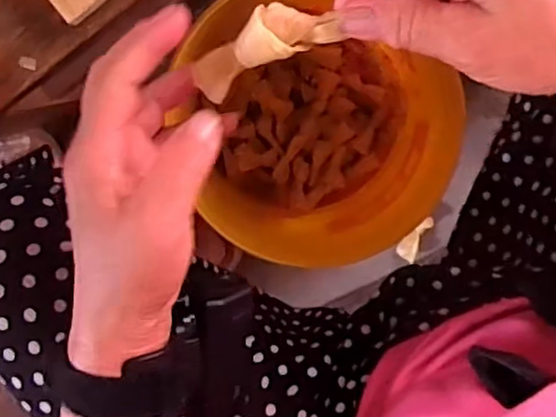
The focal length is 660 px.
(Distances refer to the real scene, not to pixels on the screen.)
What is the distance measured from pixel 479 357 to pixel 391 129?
43.3cm

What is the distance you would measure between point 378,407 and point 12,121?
1.341ft

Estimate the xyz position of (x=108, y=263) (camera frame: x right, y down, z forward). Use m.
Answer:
(-0.072, 0.023, 0.277)

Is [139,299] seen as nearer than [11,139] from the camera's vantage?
Yes

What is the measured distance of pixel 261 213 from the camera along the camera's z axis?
2.336 ft

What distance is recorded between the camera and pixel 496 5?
25.3cm

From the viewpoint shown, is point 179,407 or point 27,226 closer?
point 179,407

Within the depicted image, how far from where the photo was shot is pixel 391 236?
1.898ft

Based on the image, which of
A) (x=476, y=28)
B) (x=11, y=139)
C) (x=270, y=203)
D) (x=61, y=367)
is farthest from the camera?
(x=270, y=203)

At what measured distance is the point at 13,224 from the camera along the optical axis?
1.195 feet

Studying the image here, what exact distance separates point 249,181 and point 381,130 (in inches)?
6.27

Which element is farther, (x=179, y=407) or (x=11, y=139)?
(x=11, y=139)

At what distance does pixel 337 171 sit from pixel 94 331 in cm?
47.7

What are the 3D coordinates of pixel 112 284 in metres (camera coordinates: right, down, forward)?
(-0.071, 0.032, 0.278)

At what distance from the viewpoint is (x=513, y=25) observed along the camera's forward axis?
0.25 m

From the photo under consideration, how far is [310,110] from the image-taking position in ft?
2.42

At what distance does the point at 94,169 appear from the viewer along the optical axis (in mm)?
280

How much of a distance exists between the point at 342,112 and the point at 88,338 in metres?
0.49

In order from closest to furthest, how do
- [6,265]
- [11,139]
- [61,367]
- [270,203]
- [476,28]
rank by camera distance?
[476,28] → [61,367] → [6,265] → [11,139] → [270,203]

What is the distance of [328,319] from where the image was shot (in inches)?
20.23

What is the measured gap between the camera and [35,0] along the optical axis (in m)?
0.35

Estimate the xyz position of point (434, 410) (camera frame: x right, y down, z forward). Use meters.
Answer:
(0.075, 0.098, 0.350)

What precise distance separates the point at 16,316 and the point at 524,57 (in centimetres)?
28.6
